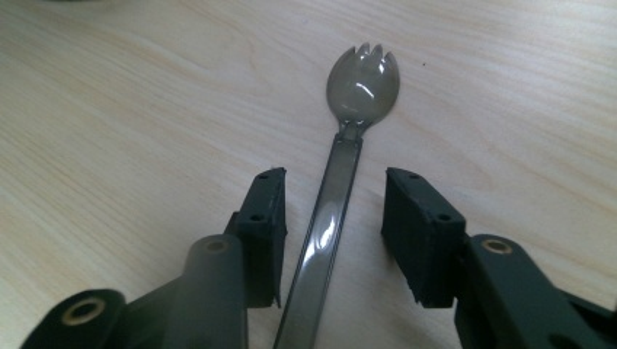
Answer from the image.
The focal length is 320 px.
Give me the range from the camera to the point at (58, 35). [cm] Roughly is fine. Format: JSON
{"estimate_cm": 18}

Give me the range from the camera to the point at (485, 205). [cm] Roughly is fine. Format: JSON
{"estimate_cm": 12}

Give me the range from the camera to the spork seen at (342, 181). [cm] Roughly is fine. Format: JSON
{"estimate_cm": 13}

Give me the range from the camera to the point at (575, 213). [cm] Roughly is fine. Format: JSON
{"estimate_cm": 12}

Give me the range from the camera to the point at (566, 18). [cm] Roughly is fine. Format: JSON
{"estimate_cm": 16}

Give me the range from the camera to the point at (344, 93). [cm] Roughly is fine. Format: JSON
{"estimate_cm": 14}

